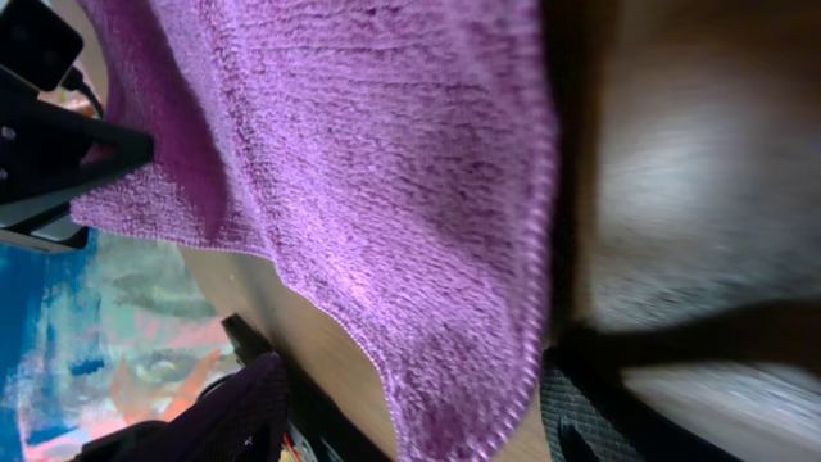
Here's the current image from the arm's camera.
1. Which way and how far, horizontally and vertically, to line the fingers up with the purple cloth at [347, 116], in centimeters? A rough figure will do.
2 cm to the left; 5 cm up.
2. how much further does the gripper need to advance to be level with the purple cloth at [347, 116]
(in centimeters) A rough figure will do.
4 cm.
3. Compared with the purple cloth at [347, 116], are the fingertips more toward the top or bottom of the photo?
Bottom.
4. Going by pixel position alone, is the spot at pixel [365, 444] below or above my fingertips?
Below.
